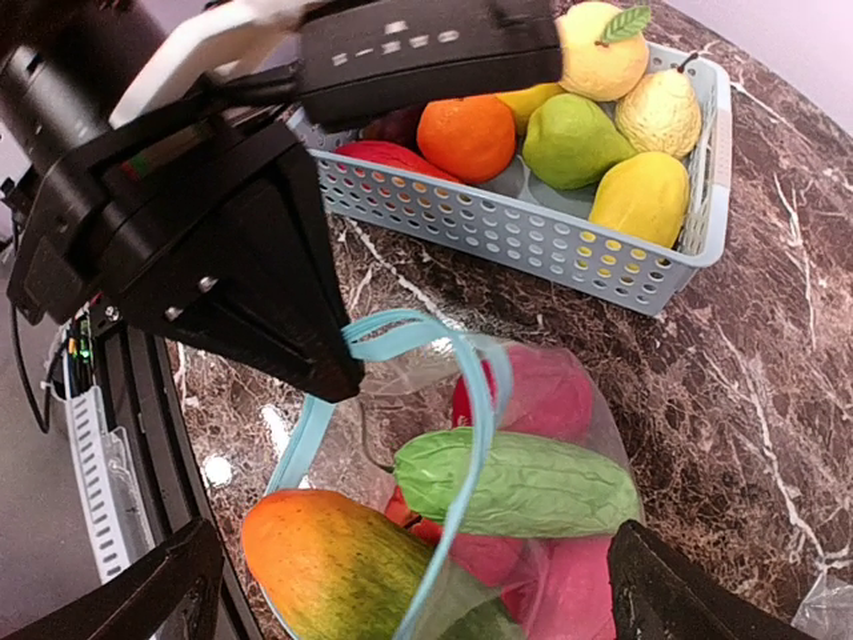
Side offset from my fingertips to the orange-green fruit at x=467, y=134 in mm? A rough figure will do. Answer in JSON. Count right as positive. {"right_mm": 35}
Side offset from my fingertips to the bag at x=525, y=499 in mm? A rough figure will do. Answer in JSON. Positive means right. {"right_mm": 40}
Side offset from my fingertips to the food at x=641, y=203 in mm? A rough figure will do. Answer in JSON. Use signs: + is right. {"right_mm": 139}
Side offset from my fingertips to the basket at x=523, y=226 in mm? A rough figure will do. Answer in JSON. Count right as positive. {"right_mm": 62}
Project the fingertip-to-basket at x=523, y=226 vector onto the approach axis: how long is it in mm? A rough figure will do. Answer in JSON. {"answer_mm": 192}
